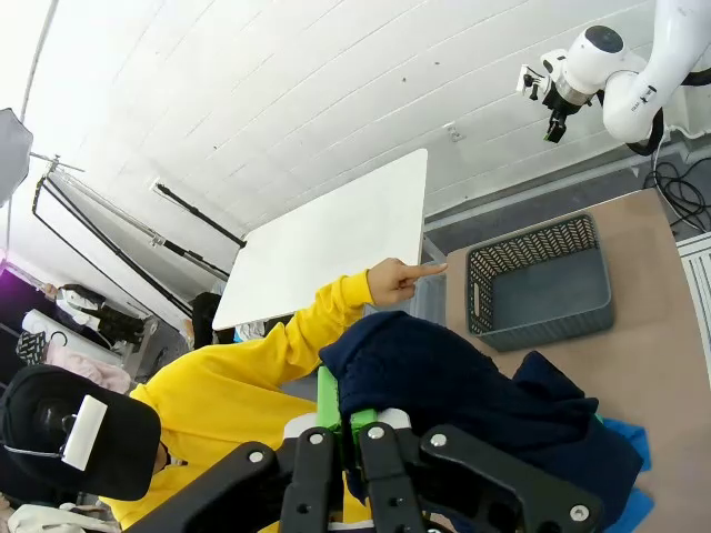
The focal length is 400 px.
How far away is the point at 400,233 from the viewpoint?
1.292 m

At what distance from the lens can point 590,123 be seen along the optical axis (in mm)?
1655

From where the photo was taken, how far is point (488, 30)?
1.398 metres

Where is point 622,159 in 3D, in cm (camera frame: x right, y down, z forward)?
(141.6, -58.4, 174.3)

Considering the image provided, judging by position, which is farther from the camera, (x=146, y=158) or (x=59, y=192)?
(x=59, y=192)

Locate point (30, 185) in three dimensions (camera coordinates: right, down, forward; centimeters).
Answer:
(-348.4, -89.6, 323.4)

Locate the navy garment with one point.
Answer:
[444,376]

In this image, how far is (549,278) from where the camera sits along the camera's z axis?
852 mm

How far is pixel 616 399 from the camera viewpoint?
625 mm

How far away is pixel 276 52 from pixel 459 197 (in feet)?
4.300

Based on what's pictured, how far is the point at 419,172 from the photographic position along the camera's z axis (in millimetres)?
1387

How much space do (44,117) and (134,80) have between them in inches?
41.86

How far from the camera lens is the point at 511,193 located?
2.153 m

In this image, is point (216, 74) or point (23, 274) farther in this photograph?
point (23, 274)

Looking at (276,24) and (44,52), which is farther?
(44,52)

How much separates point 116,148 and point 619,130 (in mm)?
2884

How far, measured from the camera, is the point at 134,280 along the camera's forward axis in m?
3.776

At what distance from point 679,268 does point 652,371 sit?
22.8 cm
